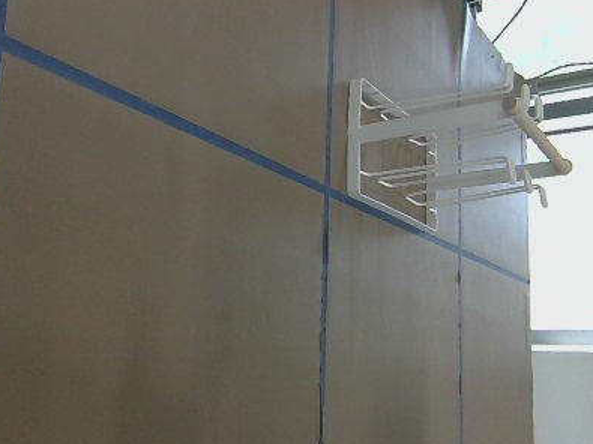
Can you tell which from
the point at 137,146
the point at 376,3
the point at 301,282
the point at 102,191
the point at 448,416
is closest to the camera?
the point at 102,191

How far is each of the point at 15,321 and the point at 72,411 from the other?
70 millimetres

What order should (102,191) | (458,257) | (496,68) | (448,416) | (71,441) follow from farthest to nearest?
(496,68)
(458,257)
(448,416)
(102,191)
(71,441)

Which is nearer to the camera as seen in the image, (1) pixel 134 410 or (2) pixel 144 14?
(1) pixel 134 410

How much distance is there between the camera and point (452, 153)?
1.056 m

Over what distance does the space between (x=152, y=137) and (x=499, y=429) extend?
87.6 centimetres

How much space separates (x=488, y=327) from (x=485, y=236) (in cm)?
14.7

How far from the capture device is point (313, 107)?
70.4cm

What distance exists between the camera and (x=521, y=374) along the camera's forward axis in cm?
128.9

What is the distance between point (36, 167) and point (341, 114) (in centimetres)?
41.2

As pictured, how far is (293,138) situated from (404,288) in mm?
289

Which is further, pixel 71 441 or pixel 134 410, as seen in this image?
pixel 134 410

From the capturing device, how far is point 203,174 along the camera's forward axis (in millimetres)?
542

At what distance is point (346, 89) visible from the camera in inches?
30.32

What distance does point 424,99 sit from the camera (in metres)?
0.944

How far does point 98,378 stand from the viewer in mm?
432

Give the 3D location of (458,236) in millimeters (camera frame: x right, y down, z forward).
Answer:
(235, 21, 1051)

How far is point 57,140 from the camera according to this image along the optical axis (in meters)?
0.420

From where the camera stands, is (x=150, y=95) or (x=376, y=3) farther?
(x=376, y=3)

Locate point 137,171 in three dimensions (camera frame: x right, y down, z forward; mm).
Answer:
(-111, -35, 479)

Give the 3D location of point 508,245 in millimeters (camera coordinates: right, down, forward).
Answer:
(370, 42, 1274)

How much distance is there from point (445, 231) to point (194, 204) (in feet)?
1.825

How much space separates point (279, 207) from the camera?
25.07 inches
